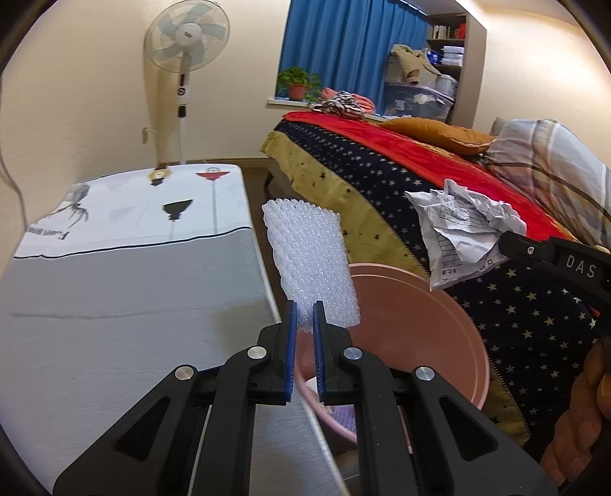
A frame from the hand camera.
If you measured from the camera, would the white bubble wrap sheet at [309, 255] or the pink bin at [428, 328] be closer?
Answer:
the white bubble wrap sheet
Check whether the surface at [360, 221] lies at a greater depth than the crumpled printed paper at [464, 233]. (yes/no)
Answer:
yes
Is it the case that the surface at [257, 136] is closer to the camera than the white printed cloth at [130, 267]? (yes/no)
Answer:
no
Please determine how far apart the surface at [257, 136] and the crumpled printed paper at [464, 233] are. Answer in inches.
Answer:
about 62.4 inches
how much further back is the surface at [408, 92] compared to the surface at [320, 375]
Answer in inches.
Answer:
about 67.5 inches
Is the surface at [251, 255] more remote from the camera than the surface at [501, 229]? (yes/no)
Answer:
yes
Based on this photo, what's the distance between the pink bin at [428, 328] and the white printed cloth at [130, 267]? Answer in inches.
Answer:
about 16.6 inches
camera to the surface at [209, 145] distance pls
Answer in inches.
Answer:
about 53.5 inches
